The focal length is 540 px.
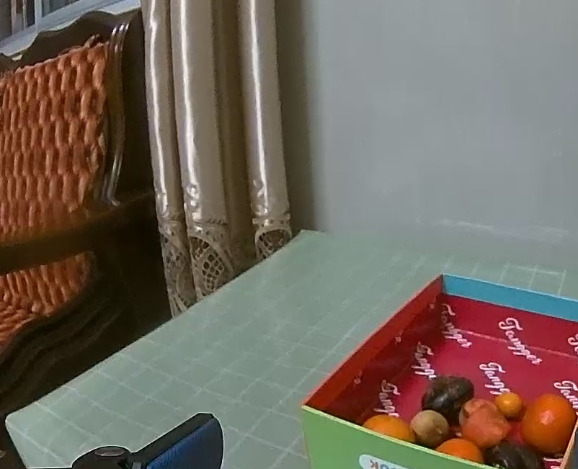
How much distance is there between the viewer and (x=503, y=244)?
2.344 feet

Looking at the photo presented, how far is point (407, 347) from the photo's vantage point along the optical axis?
1.473 ft

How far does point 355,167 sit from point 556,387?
498 mm

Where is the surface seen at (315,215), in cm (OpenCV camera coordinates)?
(4.3, -3.1, 88.7)

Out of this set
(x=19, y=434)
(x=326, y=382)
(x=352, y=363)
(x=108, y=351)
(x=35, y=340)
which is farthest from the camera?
(x=108, y=351)

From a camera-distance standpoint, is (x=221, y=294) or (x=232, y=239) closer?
(x=221, y=294)

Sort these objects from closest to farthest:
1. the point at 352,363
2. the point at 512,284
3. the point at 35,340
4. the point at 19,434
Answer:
the point at 352,363
the point at 19,434
the point at 512,284
the point at 35,340

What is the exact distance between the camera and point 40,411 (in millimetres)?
434

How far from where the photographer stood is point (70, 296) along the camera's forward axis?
0.94 m

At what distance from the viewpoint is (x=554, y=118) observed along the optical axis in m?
0.63

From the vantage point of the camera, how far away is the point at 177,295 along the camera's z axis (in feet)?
2.80

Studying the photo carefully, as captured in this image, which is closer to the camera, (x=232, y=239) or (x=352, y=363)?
(x=352, y=363)

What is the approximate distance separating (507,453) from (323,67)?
65.2 centimetres

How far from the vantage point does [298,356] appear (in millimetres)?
489

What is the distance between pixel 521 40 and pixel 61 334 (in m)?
0.81

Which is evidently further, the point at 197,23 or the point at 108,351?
the point at 108,351

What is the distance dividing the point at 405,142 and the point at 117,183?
0.48 meters

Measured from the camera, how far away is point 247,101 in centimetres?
79.7

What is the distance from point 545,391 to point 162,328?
0.39m

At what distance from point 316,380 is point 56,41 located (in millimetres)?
953

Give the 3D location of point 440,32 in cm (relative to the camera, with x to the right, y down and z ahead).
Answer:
(19.5, -28.2, 68.4)

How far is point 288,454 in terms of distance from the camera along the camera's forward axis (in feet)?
1.19

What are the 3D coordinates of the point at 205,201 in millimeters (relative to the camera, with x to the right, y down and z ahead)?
(-124, -50, 796)
